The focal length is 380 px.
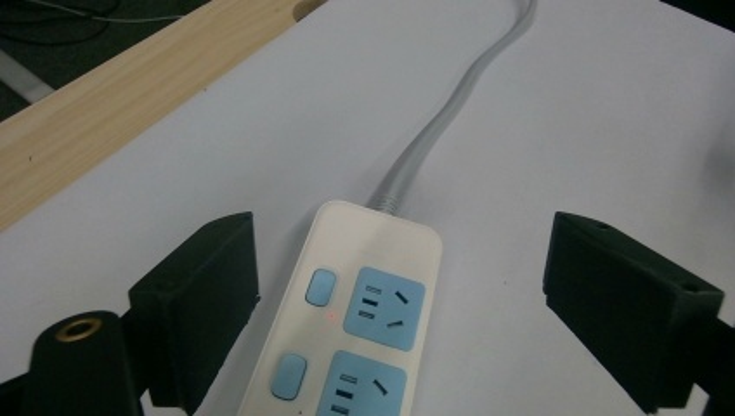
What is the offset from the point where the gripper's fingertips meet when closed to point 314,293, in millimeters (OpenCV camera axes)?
(-35, 34, 68)

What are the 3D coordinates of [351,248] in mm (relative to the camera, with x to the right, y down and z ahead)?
(-9, 21, 195)

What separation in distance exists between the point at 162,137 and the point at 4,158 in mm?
107

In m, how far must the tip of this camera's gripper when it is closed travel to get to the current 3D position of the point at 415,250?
0.088

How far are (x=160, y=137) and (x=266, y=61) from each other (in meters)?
0.098

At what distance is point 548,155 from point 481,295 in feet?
0.414

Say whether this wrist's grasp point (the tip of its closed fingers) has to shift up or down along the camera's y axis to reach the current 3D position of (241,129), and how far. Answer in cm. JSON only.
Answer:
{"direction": "up", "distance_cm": 6.2}

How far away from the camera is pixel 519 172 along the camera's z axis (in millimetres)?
268

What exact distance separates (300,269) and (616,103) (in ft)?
0.973

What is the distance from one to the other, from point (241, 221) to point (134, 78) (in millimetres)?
271

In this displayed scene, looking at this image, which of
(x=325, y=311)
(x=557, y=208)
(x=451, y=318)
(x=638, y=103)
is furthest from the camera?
(x=638, y=103)

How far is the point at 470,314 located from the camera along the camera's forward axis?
21.6 centimetres

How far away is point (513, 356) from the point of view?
0.208 meters

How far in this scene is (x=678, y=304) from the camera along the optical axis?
0.064m

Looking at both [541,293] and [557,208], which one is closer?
[541,293]

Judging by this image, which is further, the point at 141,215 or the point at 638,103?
the point at 638,103

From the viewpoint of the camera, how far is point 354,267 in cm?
19.0

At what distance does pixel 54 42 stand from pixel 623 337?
147.7cm

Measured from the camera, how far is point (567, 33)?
0.348m

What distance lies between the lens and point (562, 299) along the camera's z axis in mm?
93

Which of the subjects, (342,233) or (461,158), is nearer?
(342,233)

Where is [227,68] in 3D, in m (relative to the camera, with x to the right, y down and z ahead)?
(-0.116, -0.116, 0.310)

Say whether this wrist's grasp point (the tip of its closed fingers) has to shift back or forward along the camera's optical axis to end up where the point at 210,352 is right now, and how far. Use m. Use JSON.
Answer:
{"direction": "back", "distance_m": 0.036}

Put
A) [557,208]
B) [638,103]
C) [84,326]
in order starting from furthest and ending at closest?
1. [638,103]
2. [557,208]
3. [84,326]

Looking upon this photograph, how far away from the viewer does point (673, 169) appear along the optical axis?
0.286 metres

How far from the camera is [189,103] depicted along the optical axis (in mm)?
263

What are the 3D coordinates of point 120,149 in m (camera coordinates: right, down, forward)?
(-0.158, -0.037, 0.239)
